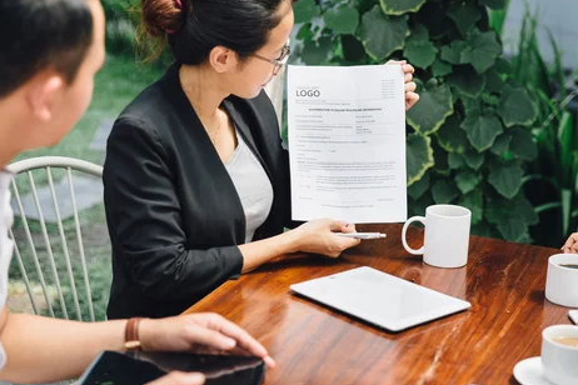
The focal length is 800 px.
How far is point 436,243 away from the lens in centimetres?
173

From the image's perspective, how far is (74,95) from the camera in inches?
42.1

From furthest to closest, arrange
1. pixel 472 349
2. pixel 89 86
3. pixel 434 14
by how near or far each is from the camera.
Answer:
pixel 434 14
pixel 472 349
pixel 89 86

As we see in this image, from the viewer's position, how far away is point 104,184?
1.77 m

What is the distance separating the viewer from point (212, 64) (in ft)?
6.05

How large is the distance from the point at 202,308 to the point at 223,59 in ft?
2.06

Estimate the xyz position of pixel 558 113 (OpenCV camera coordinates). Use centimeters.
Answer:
(112, -33, 330)

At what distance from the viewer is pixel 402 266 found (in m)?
1.74

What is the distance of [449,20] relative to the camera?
2.83m

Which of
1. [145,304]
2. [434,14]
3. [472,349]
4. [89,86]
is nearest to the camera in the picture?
[89,86]

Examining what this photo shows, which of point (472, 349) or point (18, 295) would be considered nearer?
point (472, 349)

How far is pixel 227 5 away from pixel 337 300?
0.72 m

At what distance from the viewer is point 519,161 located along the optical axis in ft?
9.81

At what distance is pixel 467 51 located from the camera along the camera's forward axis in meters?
2.78

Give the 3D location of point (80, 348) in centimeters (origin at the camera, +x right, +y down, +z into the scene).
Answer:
(-33, 25, 128)

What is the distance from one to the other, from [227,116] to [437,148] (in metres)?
1.14

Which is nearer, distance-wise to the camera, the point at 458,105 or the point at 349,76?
the point at 349,76

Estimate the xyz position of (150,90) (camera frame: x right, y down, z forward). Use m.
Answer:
(-0.32, -0.23, 1.85)

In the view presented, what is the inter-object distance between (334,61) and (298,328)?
169 centimetres

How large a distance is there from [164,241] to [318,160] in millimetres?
406

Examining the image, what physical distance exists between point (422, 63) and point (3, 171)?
6.23 feet

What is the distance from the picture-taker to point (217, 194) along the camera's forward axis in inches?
71.8

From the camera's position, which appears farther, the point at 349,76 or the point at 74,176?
the point at 74,176
